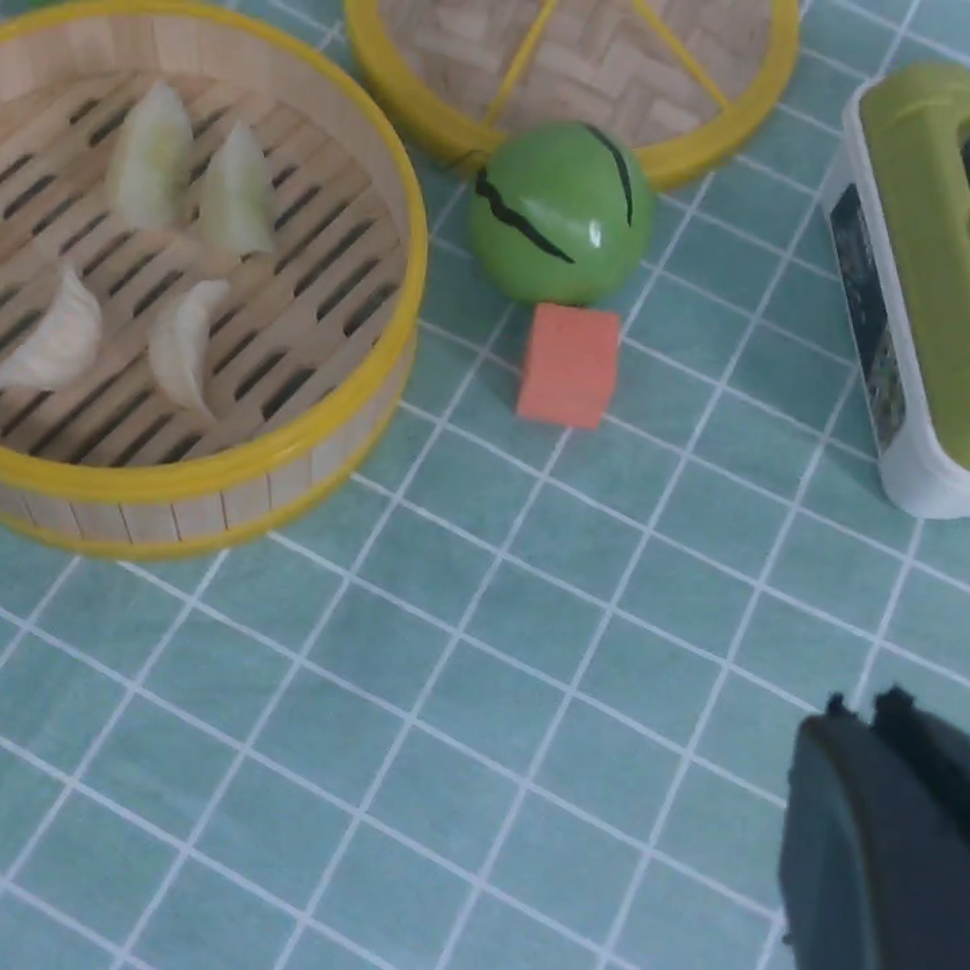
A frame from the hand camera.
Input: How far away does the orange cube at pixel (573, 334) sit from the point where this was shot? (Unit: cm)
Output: Maybe 49.6 cm.
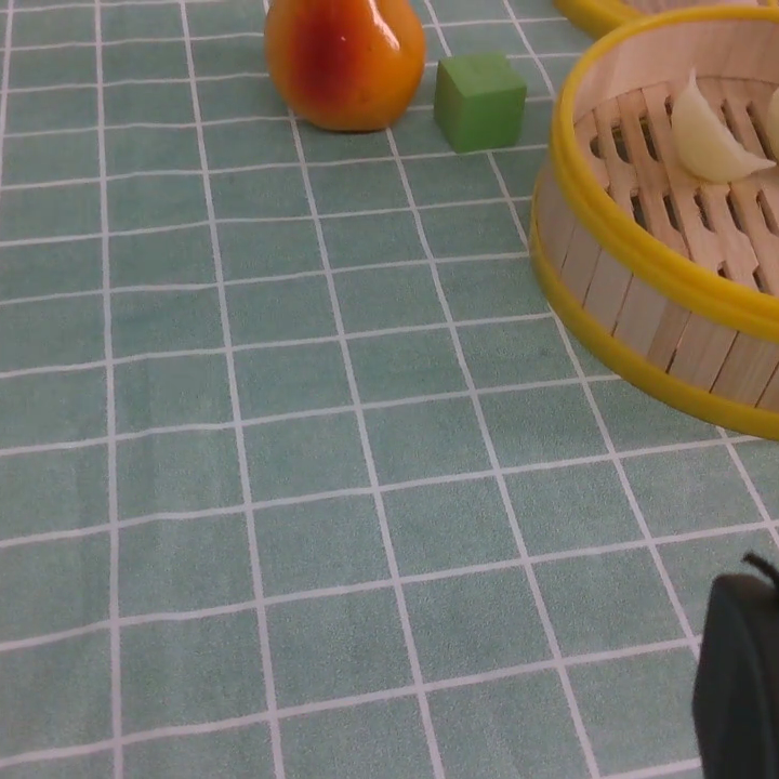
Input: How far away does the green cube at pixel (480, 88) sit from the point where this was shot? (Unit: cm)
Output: Maybe 48.1 cm.
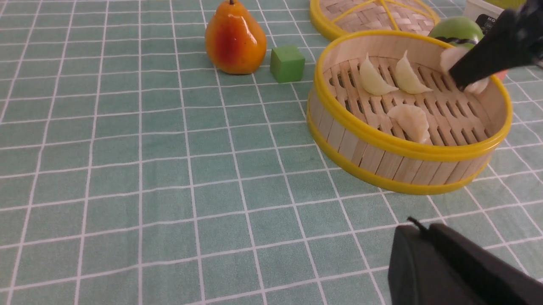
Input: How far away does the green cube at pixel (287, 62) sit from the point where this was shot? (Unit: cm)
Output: Maybe 49.1 cm.
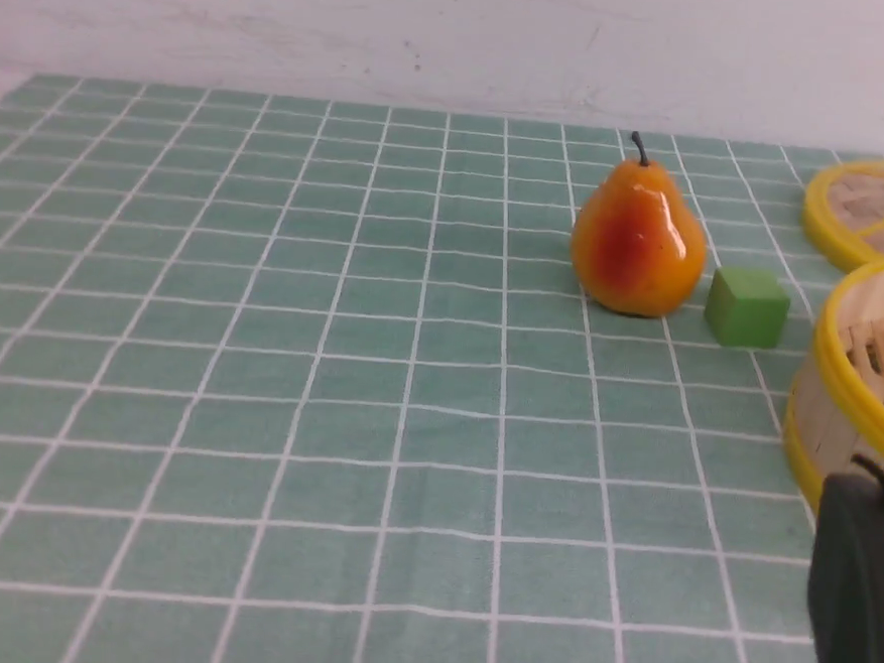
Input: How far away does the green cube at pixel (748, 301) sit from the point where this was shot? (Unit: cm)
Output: Maybe 51.0 cm.
